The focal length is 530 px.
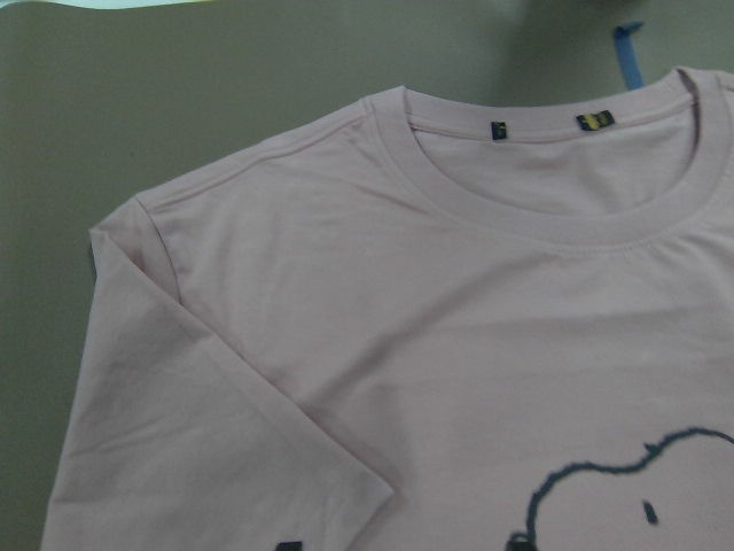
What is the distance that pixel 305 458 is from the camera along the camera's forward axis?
0.22 metres

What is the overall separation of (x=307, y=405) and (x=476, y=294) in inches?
3.61

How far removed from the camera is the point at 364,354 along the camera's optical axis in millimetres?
238

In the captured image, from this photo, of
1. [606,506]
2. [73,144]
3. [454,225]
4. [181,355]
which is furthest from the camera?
[73,144]

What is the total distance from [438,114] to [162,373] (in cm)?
19.3

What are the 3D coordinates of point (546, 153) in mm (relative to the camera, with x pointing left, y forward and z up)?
(-93, 279, 65)

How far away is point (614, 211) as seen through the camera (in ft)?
0.86

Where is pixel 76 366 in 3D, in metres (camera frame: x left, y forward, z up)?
(0.131, 0.240, -0.040)

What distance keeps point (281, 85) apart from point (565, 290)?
192 mm

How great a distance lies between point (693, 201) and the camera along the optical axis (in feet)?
0.86

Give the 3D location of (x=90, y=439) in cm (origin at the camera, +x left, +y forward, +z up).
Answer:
(11.8, 22.6, -6.8)

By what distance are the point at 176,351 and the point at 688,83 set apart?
0.30 meters

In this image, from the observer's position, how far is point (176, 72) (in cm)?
31.2

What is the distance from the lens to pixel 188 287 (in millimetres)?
253

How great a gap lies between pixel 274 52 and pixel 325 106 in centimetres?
5.2

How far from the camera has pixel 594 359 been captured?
23.4cm

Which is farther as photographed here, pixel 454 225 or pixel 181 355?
pixel 454 225

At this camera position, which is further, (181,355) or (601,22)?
(601,22)

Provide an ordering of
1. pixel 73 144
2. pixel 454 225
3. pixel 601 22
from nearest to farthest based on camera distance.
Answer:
pixel 454 225 → pixel 73 144 → pixel 601 22

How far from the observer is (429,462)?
8.60 inches

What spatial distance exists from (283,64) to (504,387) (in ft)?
0.72

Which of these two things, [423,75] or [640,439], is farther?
[423,75]

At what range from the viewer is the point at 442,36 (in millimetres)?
316
